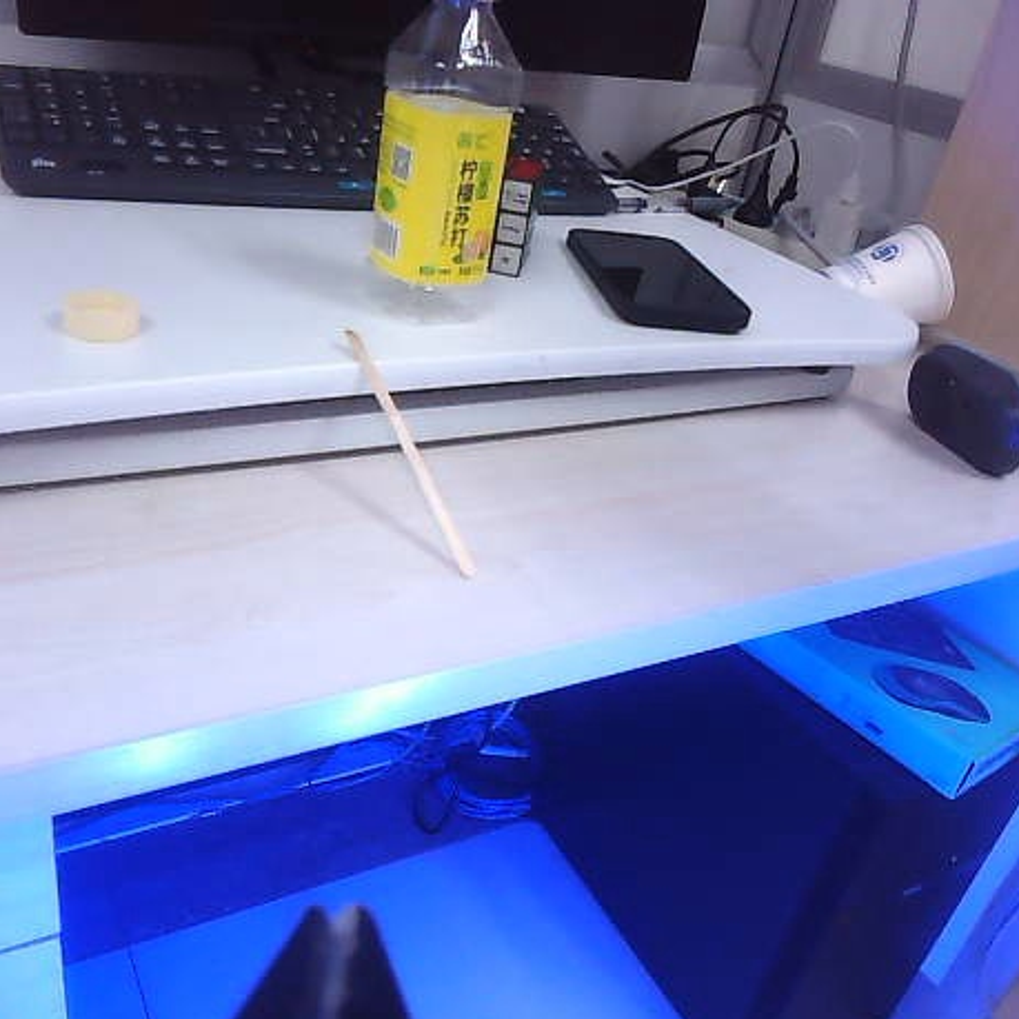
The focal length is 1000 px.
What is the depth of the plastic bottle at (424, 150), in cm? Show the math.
True size ≈ 6.3 cm
Endpoints: (381, 146), (505, 158)
Apparent size = √((505 - 381)² + (158 - 146)²) = 125 px
Depth = focal length · true size / apparent size = 1000 · 6.3 / 125 = 50.4 cm
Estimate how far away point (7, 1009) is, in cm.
61.8
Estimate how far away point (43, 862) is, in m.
0.572
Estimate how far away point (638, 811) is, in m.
1.121
